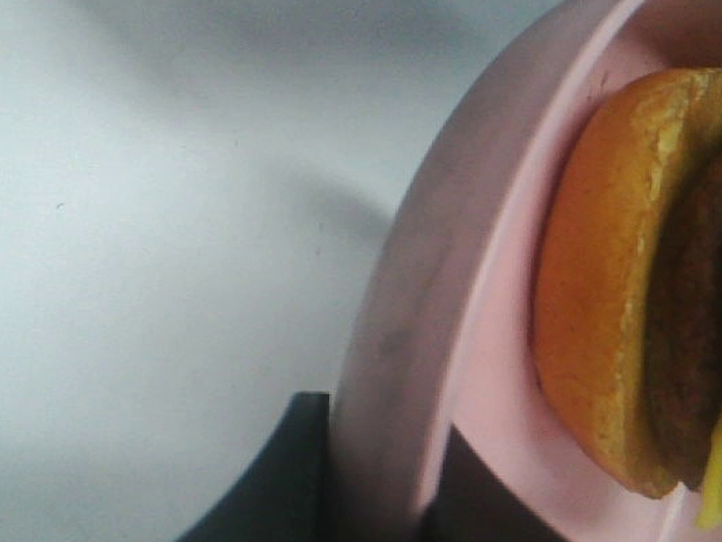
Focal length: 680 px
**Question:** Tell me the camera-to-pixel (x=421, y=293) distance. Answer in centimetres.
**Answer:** 8.2cm.

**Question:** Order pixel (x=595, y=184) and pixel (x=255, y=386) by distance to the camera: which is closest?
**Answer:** Pixel (x=595, y=184).

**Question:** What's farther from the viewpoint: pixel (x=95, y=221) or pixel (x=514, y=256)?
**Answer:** Pixel (x=95, y=221).

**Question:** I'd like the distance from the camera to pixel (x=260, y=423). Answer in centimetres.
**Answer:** 27.0cm.

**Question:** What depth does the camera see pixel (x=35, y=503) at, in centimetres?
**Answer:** 20.9cm.

